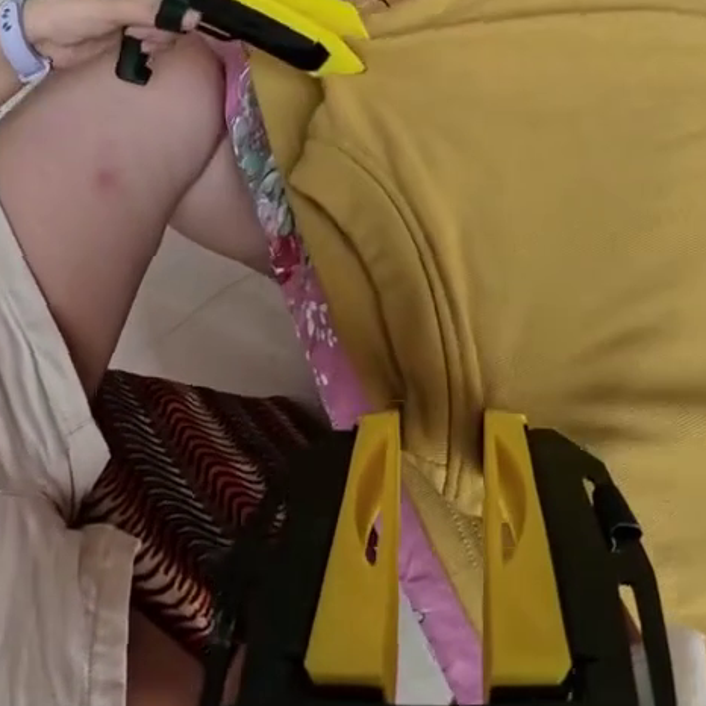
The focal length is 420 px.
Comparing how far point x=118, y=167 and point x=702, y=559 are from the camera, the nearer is point x=702, y=559.
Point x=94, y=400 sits 38.5 centimeters from the camera.
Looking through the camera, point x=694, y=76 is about 19.8 centimeters away.
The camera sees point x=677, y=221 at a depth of 18.3 centimeters.
